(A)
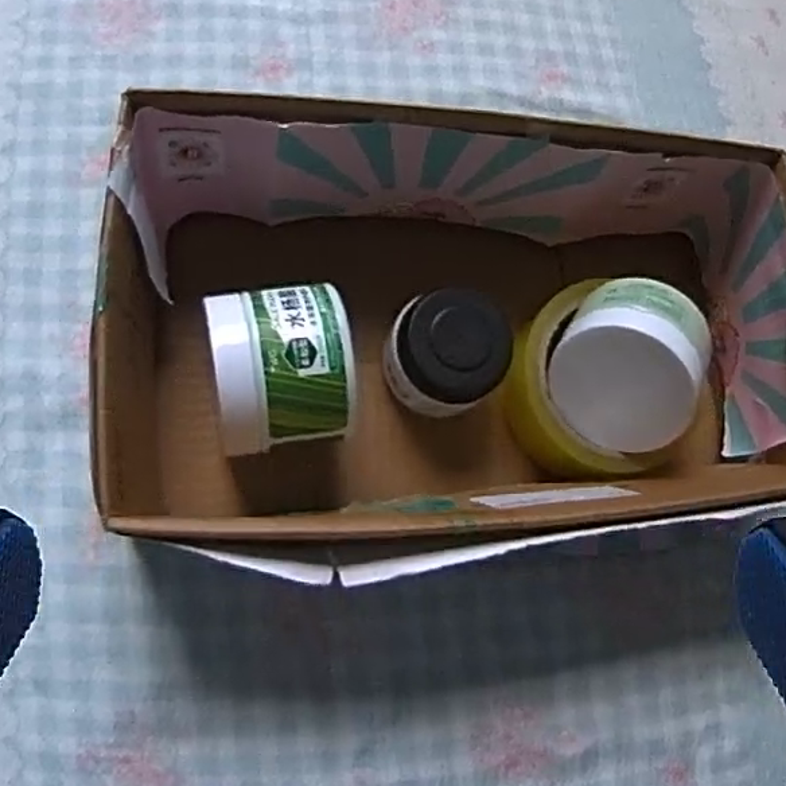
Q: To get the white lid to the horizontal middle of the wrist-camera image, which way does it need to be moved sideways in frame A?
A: Left.
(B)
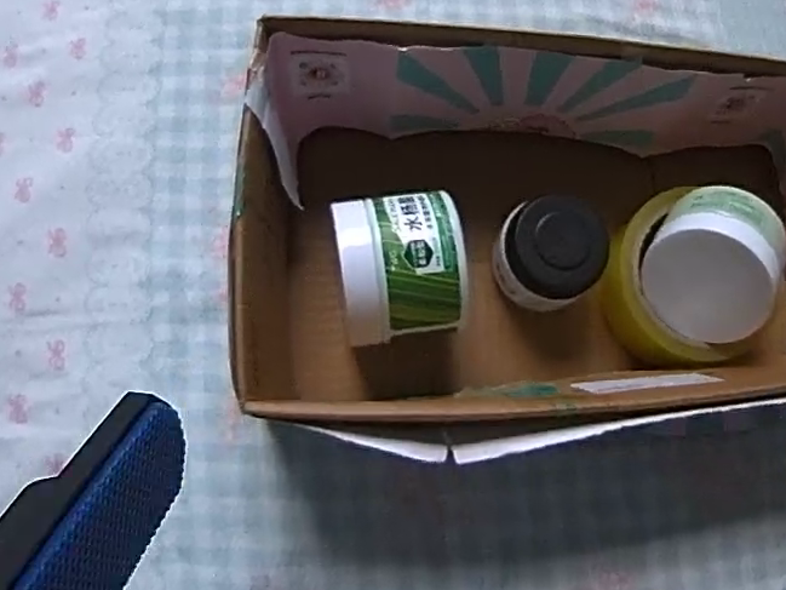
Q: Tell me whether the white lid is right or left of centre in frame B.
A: Right.
